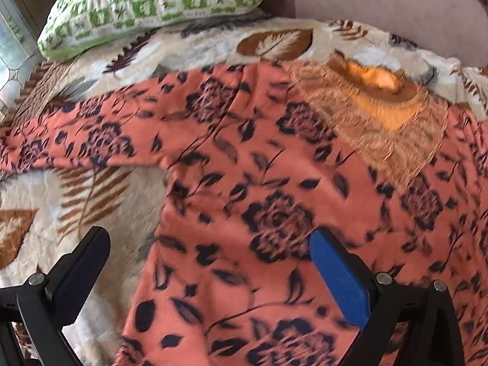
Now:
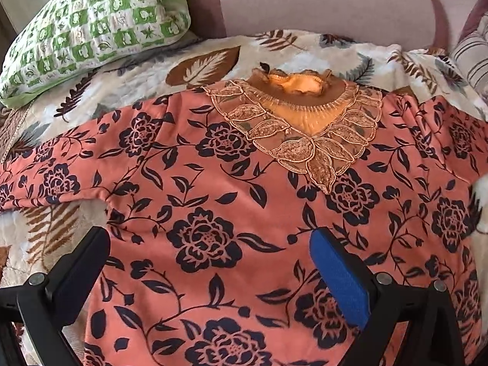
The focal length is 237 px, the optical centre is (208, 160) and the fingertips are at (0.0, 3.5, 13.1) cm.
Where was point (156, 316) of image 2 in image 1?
[221, 311]
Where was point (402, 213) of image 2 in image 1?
[459, 226]
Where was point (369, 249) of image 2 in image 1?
[433, 257]
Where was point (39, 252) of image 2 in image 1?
[76, 222]
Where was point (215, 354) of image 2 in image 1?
[278, 357]
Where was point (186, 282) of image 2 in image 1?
[263, 274]
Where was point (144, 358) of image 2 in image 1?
[198, 359]
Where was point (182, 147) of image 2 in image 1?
[260, 121]
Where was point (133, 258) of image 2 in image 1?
[199, 241]
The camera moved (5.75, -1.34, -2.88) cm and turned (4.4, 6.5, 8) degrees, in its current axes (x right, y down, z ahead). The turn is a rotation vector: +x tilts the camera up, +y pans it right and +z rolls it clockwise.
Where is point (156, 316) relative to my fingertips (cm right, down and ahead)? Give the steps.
In image 1: (221, 311)
Lens distortion: too large to triangulate
Depth ≈ 18.0 cm
Right of the camera ≈ -4.8 cm
Down from the camera ≈ 14.4 cm
From the fingertips = (right, down, depth) − fingertips = (-4.8, 14.4, 18.0) − (0.0, 3.5, 13.1) = (-4.8, 10.9, 4.9) cm
Would closing now pinch that exact spot? no
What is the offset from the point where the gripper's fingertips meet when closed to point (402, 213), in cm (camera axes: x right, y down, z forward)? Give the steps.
In image 1: (459, 226)
Lens distortion: too large to triangulate
Depth ≈ 20.0 cm
Right of the camera ≈ 22.6 cm
Down from the camera ≈ 6.2 cm
From the fingertips = (right, down, depth) − fingertips = (22.6, 6.2, 20.0) − (0.0, 3.5, 13.1) = (22.6, 2.7, 6.9) cm
Would closing now pinch that exact spot? no
